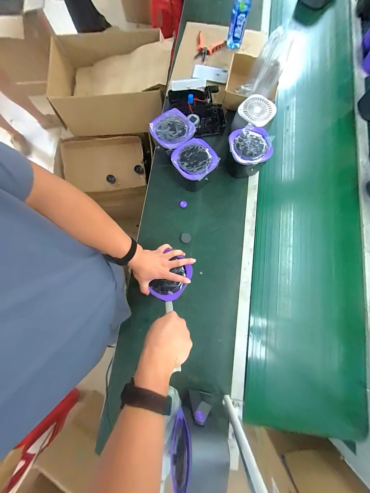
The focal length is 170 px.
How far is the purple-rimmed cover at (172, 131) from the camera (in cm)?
60.0
